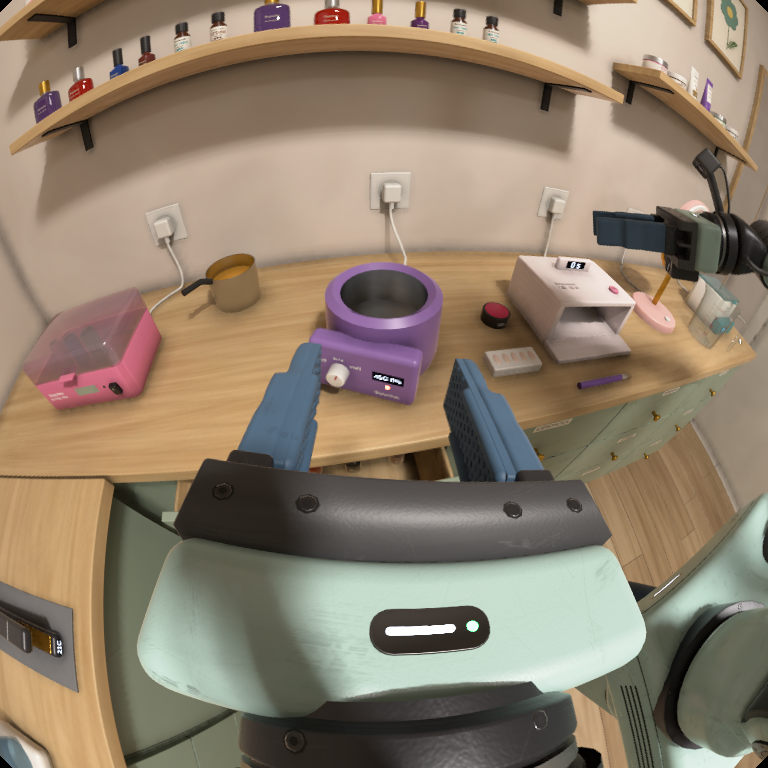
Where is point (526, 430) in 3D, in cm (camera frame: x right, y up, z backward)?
(23.7, -7.7, -49.6)

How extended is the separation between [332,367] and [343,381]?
0.022 meters

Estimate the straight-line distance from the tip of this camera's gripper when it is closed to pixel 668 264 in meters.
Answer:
0.346

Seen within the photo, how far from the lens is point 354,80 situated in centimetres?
39.0

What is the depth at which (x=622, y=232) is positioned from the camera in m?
0.229

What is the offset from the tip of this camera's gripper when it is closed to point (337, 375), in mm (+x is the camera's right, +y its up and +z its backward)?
(-57, 6, -231)

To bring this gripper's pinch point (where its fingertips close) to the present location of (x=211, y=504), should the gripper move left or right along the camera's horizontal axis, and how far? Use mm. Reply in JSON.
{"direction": "left", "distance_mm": 35}

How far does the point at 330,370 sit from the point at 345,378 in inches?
0.82

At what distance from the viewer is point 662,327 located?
1.866ft

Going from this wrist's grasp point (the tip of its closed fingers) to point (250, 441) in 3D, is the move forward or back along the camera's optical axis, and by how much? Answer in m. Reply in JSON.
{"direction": "back", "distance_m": 0.070}

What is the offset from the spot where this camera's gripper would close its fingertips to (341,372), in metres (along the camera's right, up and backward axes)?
(-0.052, 0.010, -0.235)

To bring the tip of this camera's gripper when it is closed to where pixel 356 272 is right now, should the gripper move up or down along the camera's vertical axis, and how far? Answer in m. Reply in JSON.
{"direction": "up", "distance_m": 0.155}

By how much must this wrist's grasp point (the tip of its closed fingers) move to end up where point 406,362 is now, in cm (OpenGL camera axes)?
(2.4, 2.1, -20.9)

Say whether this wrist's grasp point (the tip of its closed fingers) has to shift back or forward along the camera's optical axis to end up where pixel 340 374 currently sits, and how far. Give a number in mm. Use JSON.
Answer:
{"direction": "forward", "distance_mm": 233}

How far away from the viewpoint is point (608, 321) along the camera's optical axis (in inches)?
21.50

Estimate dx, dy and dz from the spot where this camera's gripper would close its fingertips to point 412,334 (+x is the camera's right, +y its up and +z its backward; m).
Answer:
(0.033, 0.055, -0.223)

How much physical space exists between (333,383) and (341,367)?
23mm

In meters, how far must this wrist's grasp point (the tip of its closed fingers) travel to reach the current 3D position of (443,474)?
0.334

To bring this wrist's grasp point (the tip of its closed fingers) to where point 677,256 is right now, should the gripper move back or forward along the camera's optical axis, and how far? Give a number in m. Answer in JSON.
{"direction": "forward", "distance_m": 0.048}

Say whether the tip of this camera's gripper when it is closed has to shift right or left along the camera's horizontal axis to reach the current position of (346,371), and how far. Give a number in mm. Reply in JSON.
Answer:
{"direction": "left", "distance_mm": 47}
